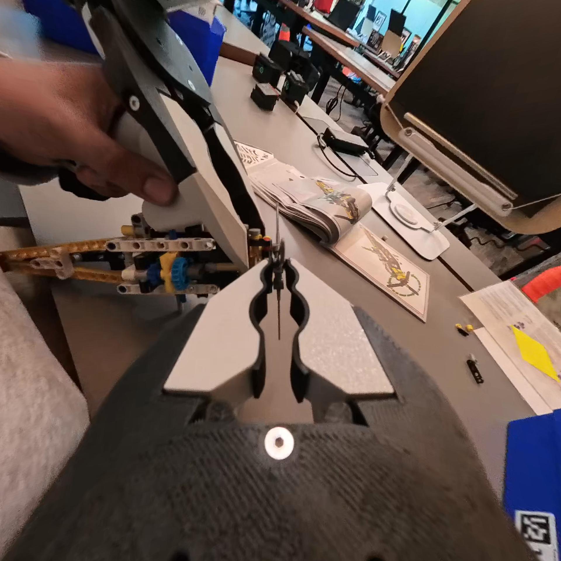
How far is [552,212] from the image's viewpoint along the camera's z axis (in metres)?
0.347

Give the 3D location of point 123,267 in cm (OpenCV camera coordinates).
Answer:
(-11.7, -1.0, 17.5)

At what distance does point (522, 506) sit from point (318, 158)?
0.602 m

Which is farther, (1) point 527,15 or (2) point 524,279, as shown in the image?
(2) point 524,279

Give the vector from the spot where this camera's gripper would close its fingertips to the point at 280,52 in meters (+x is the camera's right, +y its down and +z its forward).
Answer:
(0.000, -0.626, 0.509)

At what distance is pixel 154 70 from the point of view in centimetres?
12.1

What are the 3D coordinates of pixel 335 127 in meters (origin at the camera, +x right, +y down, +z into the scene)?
(0.172, -0.474, 0.730)

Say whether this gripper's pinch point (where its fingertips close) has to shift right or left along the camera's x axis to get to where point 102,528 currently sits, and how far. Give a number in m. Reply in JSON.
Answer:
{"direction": "left", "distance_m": 0.030}

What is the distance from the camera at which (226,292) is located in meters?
0.102

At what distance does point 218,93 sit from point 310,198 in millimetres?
366

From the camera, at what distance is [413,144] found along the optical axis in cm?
39.4

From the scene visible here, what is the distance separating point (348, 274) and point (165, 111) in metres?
0.288

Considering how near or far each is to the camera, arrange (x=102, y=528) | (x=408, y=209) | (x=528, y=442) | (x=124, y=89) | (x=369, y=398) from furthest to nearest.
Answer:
(x=408, y=209)
(x=528, y=442)
(x=124, y=89)
(x=369, y=398)
(x=102, y=528)

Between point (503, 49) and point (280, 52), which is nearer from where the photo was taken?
point (503, 49)

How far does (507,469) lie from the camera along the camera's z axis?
0.254 meters

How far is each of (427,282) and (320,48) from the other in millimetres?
2457

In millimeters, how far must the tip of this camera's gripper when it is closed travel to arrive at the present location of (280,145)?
444

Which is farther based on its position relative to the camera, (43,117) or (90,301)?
(90,301)

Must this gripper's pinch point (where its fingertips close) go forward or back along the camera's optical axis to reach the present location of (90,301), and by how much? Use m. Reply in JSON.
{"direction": "forward", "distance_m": 0.040}

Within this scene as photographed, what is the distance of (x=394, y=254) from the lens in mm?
426

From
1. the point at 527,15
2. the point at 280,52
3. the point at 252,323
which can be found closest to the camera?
the point at 252,323

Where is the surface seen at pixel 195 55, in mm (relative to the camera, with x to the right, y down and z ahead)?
(-165, -440, 459)

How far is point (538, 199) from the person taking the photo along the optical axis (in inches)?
13.65

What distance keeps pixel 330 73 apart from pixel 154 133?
8.045 feet

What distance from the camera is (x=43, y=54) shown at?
0.352m

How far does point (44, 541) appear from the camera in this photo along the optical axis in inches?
1.60

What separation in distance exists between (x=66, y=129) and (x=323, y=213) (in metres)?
0.282
